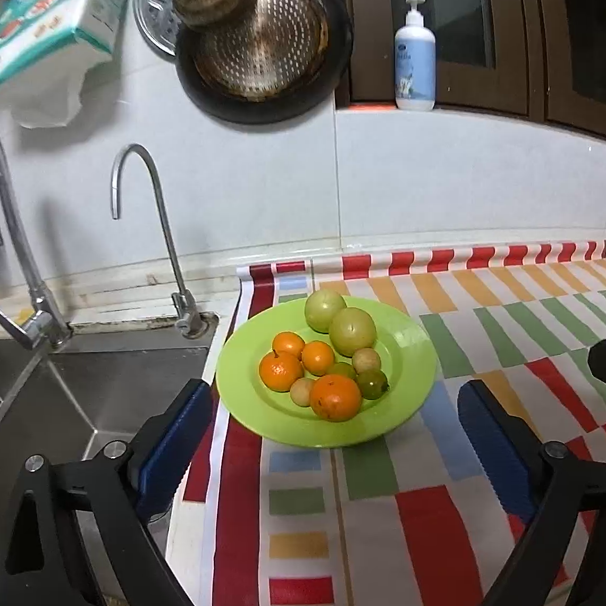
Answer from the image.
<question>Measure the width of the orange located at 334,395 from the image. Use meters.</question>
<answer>approx. 0.042 meters</answer>
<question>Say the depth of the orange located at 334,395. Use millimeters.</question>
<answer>approx. 249 millimeters</answer>
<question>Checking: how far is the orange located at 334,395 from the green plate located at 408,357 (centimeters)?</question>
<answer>approx. 10.5 centimeters</answer>
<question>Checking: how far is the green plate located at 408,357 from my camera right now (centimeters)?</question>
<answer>approx. 32.1 centimeters</answer>
